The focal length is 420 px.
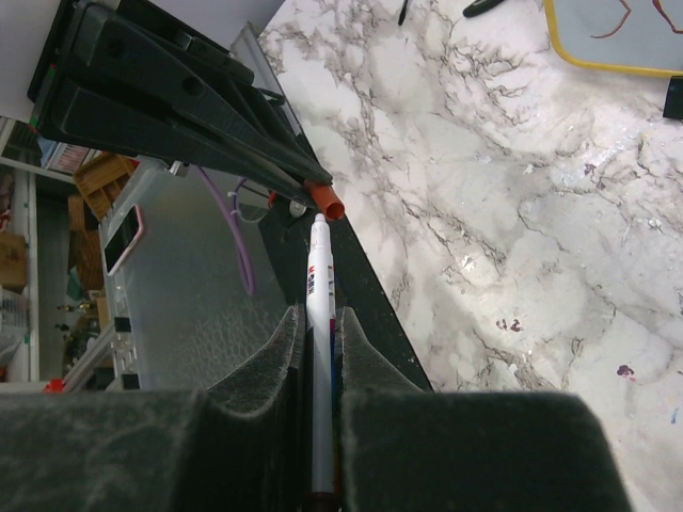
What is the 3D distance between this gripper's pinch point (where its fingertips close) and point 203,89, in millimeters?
120

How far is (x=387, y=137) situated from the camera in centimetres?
45.7

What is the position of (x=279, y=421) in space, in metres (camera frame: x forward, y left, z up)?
(0.066, 0.010, -0.026)

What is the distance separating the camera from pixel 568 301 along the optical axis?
0.316 metres

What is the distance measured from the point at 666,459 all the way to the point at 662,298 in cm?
10.3

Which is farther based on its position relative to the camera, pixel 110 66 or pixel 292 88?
pixel 292 88

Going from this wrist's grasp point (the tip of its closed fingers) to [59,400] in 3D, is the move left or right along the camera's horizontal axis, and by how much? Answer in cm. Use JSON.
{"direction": "left", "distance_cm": 1.8}

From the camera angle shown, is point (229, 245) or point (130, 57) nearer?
point (130, 57)

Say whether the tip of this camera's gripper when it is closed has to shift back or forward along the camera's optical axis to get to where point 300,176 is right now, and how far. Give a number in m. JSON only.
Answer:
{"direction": "forward", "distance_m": 0.071}

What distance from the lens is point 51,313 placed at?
7.116ft

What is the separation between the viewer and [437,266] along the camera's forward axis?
1.291 ft

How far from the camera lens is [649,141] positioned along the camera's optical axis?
0.299 m

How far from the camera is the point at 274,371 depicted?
0.087 metres

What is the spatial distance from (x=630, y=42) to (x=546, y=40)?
94 mm

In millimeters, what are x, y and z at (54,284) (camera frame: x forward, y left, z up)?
(2302, 1613, -140)

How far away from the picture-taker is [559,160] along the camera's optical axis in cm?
33.7

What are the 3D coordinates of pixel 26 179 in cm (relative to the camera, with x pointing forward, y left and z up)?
(243.9, 188.1, 46.9)

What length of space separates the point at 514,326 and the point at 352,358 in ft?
0.925

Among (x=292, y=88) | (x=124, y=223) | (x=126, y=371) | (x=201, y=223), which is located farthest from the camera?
(x=124, y=223)

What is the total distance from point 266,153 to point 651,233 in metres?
0.269

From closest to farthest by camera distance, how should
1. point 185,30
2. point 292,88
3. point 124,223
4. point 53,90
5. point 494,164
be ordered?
point 53,90 < point 185,30 < point 494,164 < point 292,88 < point 124,223

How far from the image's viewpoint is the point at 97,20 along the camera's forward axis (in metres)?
0.159

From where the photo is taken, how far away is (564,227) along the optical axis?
12.87 inches

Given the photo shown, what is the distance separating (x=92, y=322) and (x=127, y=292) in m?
1.732

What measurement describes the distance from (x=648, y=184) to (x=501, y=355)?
0.166m

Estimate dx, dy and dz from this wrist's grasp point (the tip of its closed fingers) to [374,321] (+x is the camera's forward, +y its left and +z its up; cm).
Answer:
(28.0, -3.6, -4.5)

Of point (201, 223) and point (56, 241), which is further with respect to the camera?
point (56, 241)
